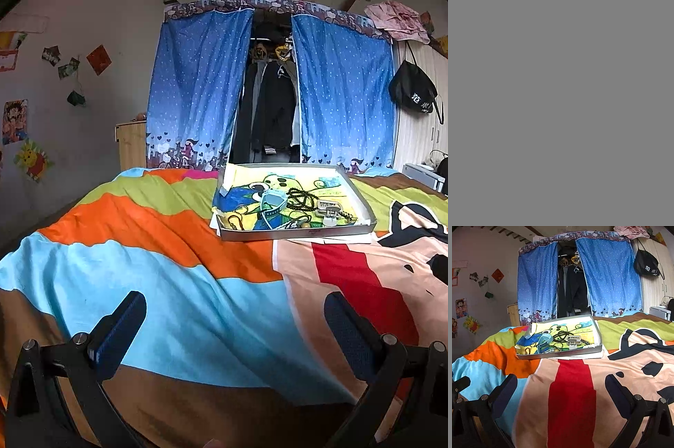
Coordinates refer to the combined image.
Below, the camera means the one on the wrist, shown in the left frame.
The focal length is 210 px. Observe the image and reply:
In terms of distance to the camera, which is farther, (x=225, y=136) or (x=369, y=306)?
(x=225, y=136)

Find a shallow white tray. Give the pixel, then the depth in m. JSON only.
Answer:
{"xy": [365, 207], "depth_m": 0.431}

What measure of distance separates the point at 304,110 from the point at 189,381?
130.6cm

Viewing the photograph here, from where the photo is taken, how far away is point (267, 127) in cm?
117.5

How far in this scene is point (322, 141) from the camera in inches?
43.70

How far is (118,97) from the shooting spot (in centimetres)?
205.3

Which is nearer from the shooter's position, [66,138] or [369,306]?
[369,306]

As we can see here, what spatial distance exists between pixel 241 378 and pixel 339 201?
47.0 centimetres

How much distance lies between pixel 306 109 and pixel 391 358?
1297 mm

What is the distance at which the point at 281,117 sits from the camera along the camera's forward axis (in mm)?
1168

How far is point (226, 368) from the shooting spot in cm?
17.1

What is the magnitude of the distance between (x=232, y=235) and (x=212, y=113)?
3.409 ft

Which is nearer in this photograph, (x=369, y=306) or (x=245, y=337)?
(x=245, y=337)

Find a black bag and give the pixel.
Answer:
[410,86]

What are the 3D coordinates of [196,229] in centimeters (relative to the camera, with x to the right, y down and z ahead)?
(-5.5, 1.1, 42.0)

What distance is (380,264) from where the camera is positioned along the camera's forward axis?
333 millimetres

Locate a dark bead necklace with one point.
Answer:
[300,198]

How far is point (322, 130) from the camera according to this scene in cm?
108.2

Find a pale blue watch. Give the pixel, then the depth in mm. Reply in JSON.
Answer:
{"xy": [273, 202], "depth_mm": 464}

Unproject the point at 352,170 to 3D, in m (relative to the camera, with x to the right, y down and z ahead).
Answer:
(0.783, -0.335, 1.104)

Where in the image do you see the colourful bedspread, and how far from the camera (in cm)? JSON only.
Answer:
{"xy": [149, 221], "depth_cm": 43.6}

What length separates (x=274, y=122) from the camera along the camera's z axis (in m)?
1.170
